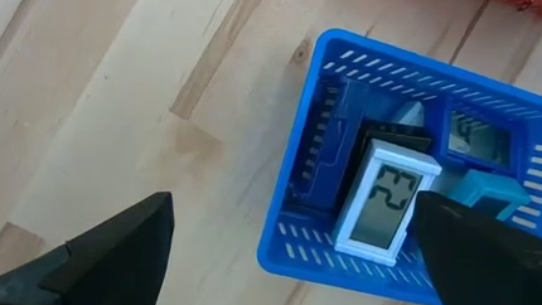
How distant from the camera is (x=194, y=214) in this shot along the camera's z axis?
0.778ft

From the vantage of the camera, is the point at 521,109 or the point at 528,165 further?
the point at 528,165

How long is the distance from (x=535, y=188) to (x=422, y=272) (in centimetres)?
7.8

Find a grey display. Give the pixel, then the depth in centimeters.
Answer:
(386, 204), 21.6 centimeters

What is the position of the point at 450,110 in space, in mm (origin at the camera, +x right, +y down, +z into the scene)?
(96, -23, 220)

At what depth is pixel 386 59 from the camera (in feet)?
0.629

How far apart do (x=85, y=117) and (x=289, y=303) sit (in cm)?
16.2

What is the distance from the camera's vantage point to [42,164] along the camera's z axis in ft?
0.716

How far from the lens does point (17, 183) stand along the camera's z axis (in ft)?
0.713

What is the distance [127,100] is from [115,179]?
0.148ft

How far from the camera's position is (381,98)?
242 millimetres

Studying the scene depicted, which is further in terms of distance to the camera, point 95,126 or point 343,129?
point 95,126

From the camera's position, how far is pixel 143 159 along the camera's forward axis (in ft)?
0.747

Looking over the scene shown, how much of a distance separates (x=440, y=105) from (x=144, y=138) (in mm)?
163

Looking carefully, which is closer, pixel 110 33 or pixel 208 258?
pixel 110 33

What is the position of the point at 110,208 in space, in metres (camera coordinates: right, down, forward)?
(-0.091, 0.031, 0.228)

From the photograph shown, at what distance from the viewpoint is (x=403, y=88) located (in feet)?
0.754

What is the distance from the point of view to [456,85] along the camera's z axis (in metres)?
0.202
